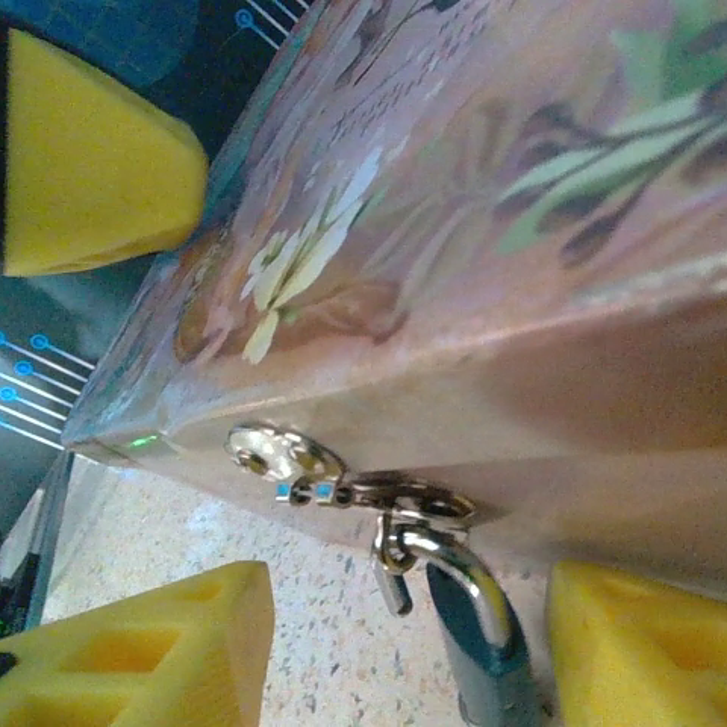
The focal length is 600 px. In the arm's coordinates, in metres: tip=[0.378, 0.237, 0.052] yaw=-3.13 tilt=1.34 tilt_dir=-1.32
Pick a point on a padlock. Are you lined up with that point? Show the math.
Padlock: pixel (485, 659)
Spot straight below the gripper: (407, 589)
Offset right in the image ≈ 0.007 m
Offset up in the image ≈ -0.010 m
Image right, in the arm's axes = (cos(yaw), sin(yaw)) = (cos(-3.13), sin(-3.13)) = (-1.000, -0.012)
Image up, in the arm's axes = (-sin(yaw), cos(yaw)) = (0.012, -1.000)
Move = offset right * image right + offset up * image up = 0.007 * (-1.000, -0.012) + (-0.010) * (0.012, -1.000) = (-0.007, 0.010) m
New position = tip + move = (0.378, 0.237) + (-0.007, 0.010) = (0.371, 0.247) m
Length of the move = sqrt((-0.007)^2 + 0.010^2) = 0.012 m
Lined up (within 0.02 m)? 0.012 < 0.02, so yes
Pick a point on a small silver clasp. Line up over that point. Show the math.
Small silver clasp: pixel (344, 485)
Spot straight below the gripper: (407, 589)
Offset right in the image ≈ 0.006 m (as if seen from straight overhead; perspective puts the point's pixel left of the landing spot)
Offset up in the image ≈ 0.008 m
Image right, in the arm's axes = (cos(yaw), sin(yaw)) = (cos(-3.13), sin(-3.13)) = (-1.000, -0.012)
Image up, in the arm's axes = (-sin(yaw), cos(yaw)) = (0.012, -1.000)
Move = offset right * image right + offset up * image up = 0.006 * (-1.000, -0.012) + 0.008 * (0.012, -1.000) = (-0.006, -0.008) m
New position = tip + move = (0.378, 0.237) + (-0.006, -0.008) = (0.372, 0.229) m
Length of the move = sqrt((-0.006)^2 + (-0.008)^2) = 0.010 m
Lined up before moving (within 0.02 m)? 0.010 < 0.02, so yes
